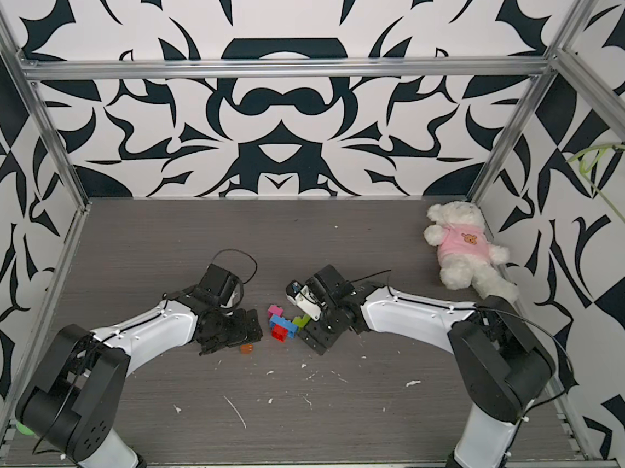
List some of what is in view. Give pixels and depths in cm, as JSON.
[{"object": "white teddy bear pink shirt", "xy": [468, 256], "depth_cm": 100.2}]
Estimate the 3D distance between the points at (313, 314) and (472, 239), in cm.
47.1
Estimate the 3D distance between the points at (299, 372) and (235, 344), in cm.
17.9
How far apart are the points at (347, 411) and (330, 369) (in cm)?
9.3
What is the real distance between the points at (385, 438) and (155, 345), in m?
0.533
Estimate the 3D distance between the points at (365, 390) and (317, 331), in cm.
16.9
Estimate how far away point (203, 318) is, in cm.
66.5
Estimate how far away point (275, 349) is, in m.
0.931
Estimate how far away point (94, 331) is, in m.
0.507
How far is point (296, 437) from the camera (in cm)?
81.9
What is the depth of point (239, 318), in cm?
82.6
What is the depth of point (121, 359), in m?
0.470
